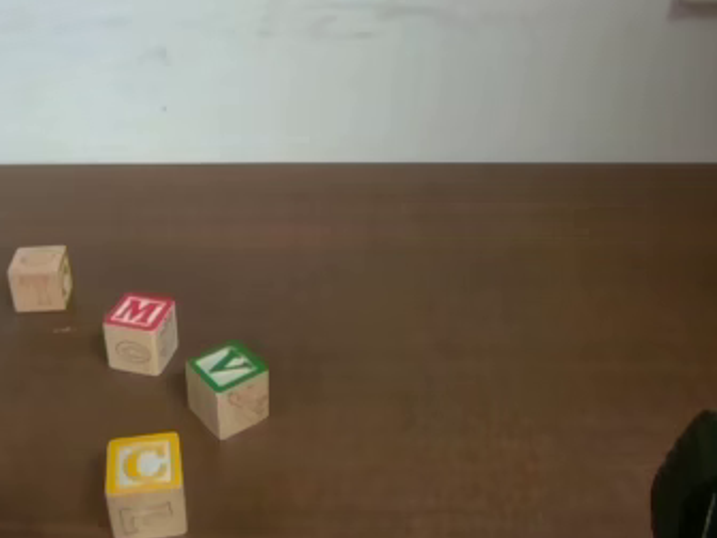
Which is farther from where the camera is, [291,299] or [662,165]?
[662,165]

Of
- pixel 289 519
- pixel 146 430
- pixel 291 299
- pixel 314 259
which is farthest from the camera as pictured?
pixel 314 259

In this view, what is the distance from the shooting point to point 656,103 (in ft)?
2.082

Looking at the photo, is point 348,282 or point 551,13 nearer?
point 348,282

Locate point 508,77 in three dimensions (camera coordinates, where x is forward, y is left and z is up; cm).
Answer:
(60.5, -12.6, 16.3)

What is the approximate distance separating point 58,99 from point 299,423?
38.5 centimetres

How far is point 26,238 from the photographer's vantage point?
1.597 ft

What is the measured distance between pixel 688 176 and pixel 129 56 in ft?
1.625

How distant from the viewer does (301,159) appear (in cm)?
62.2

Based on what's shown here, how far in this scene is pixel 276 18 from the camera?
0.553 m

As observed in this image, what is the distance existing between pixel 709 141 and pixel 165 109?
48.5cm

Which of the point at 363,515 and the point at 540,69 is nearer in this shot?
the point at 363,515

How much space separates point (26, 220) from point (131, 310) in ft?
0.666

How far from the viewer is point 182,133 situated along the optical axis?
595 mm

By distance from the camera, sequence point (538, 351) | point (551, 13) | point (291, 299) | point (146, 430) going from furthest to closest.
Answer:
point (551, 13) > point (291, 299) > point (538, 351) > point (146, 430)

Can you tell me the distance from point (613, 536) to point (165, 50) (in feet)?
1.530

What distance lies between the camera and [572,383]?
1.286 ft

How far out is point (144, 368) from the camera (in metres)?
0.367

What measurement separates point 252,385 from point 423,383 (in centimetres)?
9.9

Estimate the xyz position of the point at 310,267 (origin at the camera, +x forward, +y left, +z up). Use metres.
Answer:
(0.474, 0.034, 0.001)

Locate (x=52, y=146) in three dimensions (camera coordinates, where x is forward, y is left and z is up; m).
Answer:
(0.585, 0.274, 0.110)

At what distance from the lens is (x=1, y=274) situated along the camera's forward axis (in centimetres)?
44.3

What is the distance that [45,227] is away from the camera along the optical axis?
0.501 metres
